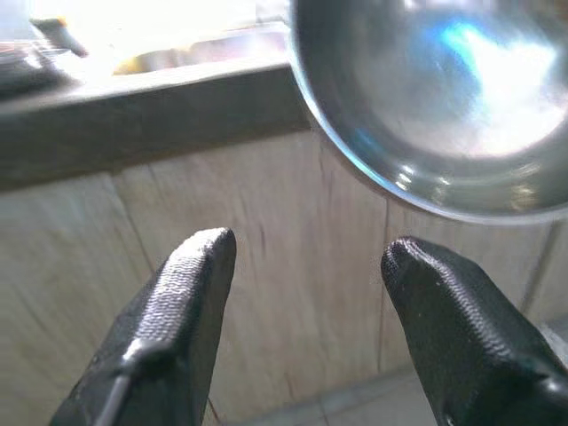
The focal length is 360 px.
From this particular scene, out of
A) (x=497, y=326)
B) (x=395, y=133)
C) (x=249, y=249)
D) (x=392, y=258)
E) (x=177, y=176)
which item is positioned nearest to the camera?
(x=497, y=326)

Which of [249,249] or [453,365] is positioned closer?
[453,365]

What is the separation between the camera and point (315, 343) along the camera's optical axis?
30.34 inches

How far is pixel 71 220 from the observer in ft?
1.539

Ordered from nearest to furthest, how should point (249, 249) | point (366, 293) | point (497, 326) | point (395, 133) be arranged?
point (497, 326)
point (395, 133)
point (249, 249)
point (366, 293)

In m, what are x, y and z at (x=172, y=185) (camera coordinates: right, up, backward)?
(-0.149, 0.039, -0.476)

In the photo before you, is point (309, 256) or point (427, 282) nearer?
point (427, 282)

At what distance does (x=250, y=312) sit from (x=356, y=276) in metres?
0.205

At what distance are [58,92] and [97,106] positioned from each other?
4.4cm

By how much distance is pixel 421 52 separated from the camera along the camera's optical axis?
0.183 meters

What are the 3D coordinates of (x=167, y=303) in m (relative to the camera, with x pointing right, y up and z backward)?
(-0.021, -0.015, -0.064)

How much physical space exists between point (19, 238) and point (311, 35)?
47.8 cm

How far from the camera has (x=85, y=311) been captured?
56.5 cm

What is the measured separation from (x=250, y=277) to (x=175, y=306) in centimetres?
55.2

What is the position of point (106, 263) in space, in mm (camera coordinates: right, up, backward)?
(-258, -68, -521)

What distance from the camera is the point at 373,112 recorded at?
7.10 inches

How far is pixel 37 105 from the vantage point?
0.375 meters

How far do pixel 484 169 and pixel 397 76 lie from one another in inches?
2.46

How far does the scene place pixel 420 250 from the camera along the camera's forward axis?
8.8cm

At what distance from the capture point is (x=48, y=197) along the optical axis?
0.442 meters

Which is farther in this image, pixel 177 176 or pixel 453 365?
pixel 177 176

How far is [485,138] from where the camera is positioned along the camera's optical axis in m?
0.177

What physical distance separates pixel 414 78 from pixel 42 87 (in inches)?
16.47
